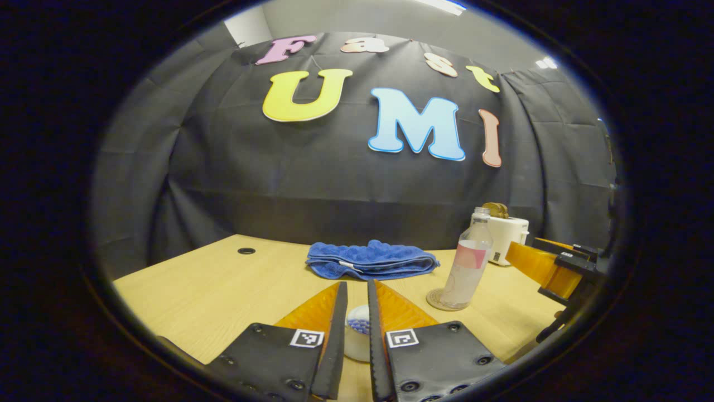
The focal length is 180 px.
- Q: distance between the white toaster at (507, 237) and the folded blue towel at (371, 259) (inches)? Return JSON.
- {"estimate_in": 16.5}
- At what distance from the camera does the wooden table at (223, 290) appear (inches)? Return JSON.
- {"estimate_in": 9.4}
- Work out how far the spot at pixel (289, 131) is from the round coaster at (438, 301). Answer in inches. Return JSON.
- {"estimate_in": 27.6}
